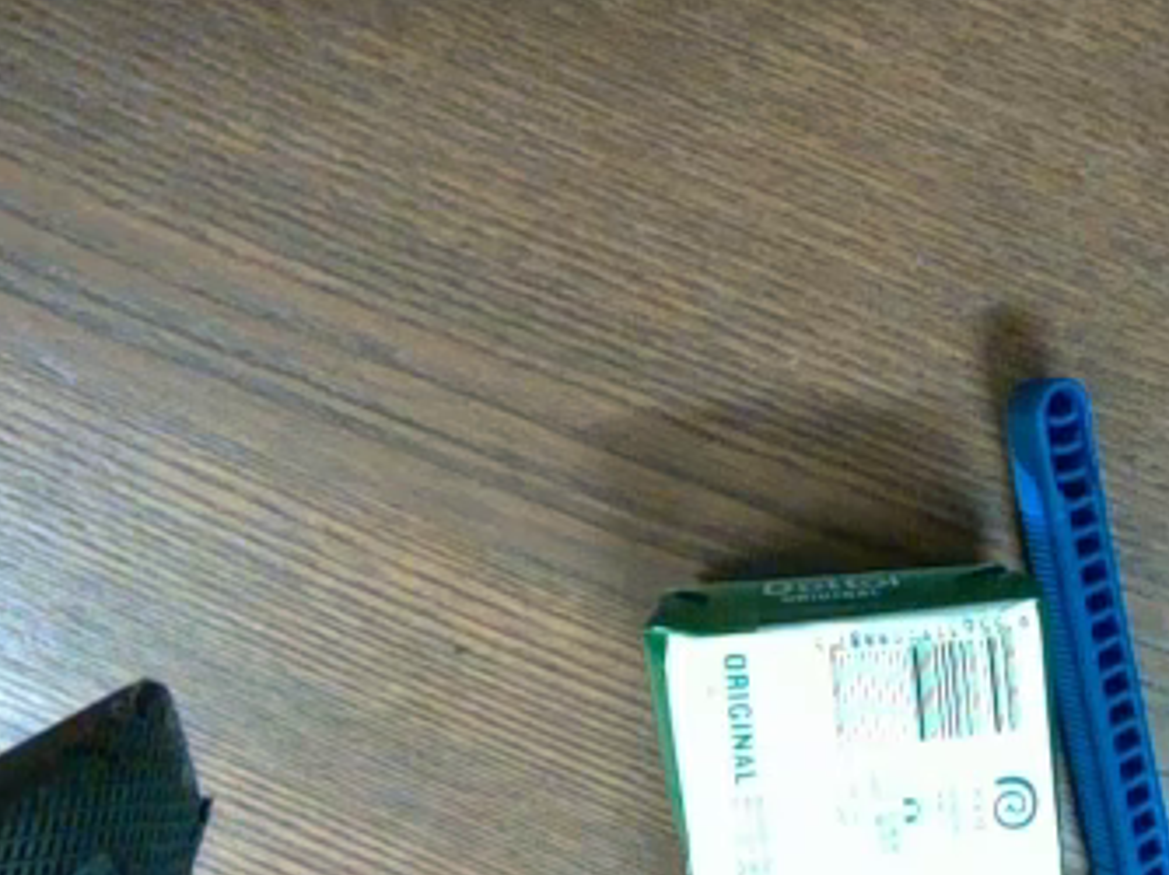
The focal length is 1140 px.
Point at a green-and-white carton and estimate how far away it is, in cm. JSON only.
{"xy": [855, 726], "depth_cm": 15.4}
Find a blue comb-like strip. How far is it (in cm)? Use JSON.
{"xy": [1048, 407], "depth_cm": 17.4}
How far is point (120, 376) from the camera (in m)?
0.18
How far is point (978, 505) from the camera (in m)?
0.18
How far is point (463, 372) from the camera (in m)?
0.18
